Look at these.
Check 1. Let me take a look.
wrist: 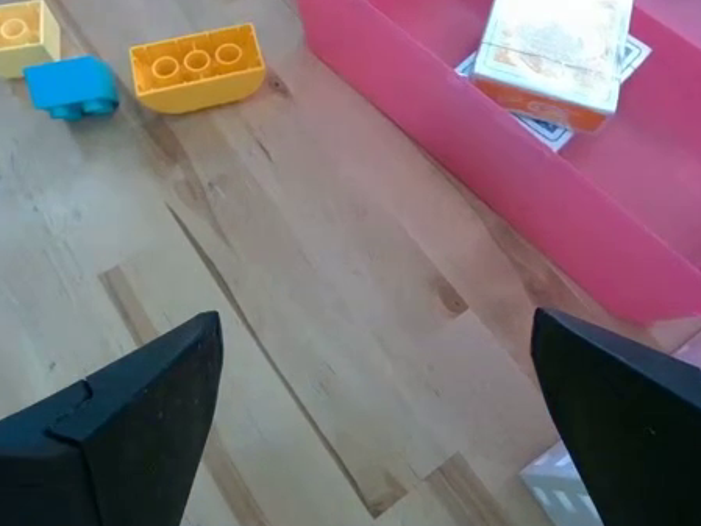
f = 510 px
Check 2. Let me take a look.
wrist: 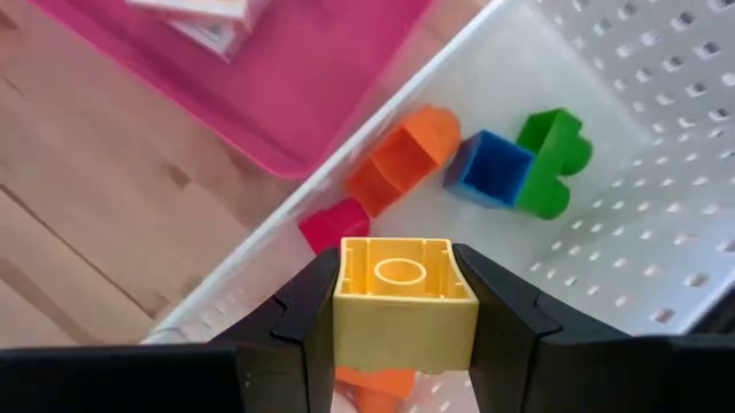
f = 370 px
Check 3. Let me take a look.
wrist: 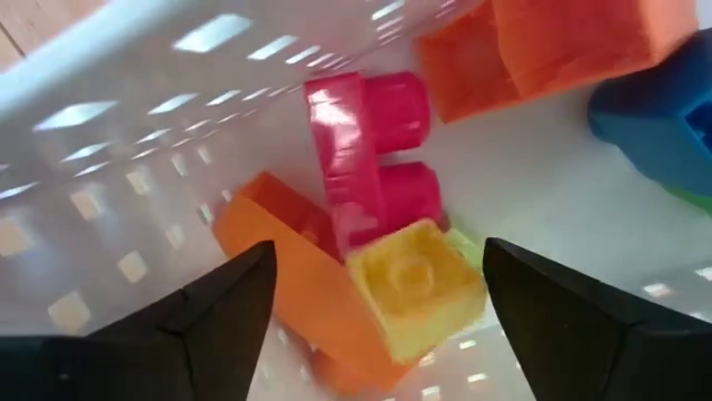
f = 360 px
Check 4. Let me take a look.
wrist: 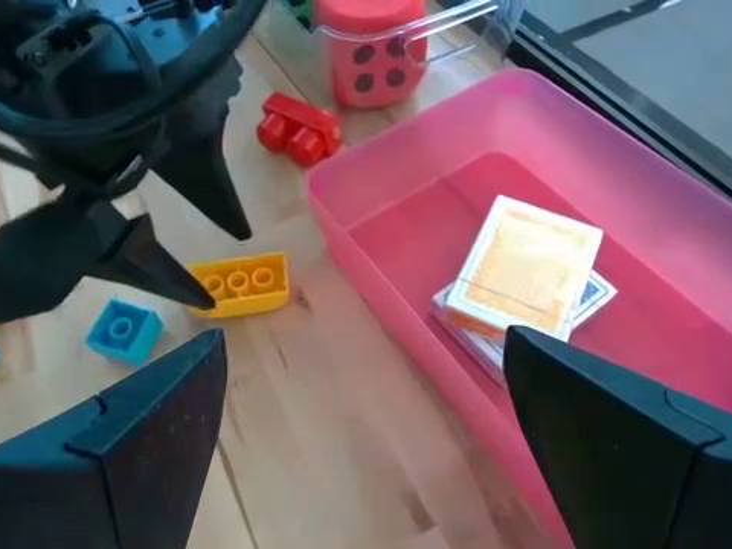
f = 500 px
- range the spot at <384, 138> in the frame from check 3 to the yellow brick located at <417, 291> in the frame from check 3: 5.0 cm
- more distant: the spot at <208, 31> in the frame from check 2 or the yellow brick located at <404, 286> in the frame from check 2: The spot at <208, 31> in the frame from check 2
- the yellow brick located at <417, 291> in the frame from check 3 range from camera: 10.6 cm
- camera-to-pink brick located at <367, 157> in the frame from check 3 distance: 11.3 cm
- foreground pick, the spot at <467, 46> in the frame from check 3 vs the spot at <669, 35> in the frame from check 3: The spot at <669, 35> in the frame from check 3
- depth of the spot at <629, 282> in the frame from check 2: 17.9 cm
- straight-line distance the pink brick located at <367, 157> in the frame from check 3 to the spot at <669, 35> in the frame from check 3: 8.1 cm
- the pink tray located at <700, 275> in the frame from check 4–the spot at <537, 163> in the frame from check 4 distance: 13.0 cm
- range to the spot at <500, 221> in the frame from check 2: 25.5 cm
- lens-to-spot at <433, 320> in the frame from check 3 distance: 10.5 cm
